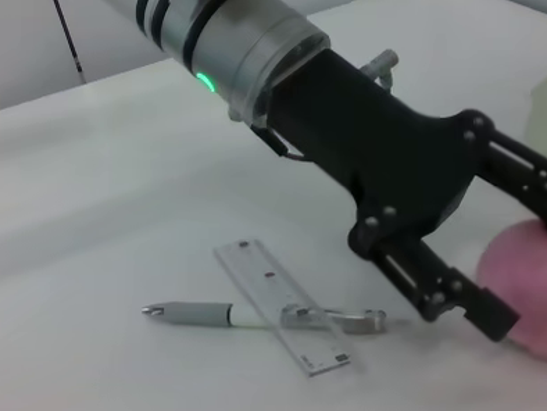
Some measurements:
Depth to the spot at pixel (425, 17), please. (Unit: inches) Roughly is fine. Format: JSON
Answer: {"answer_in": 33}
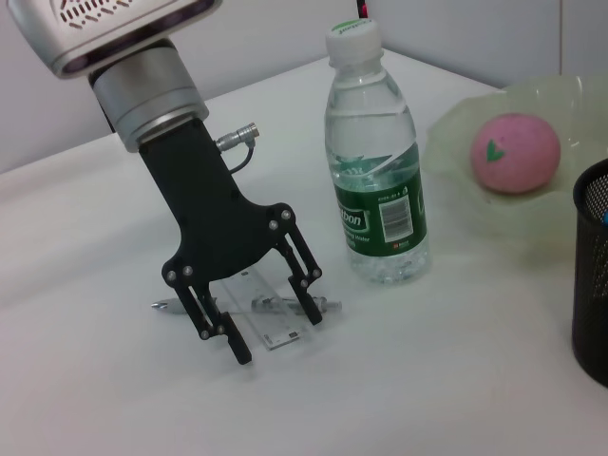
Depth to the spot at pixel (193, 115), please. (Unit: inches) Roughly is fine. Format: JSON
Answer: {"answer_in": 13}
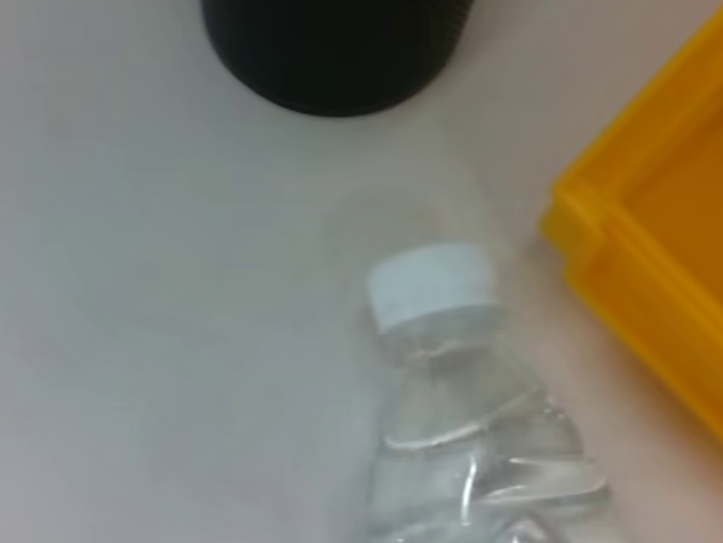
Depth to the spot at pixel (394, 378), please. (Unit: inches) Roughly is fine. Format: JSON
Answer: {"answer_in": 11}
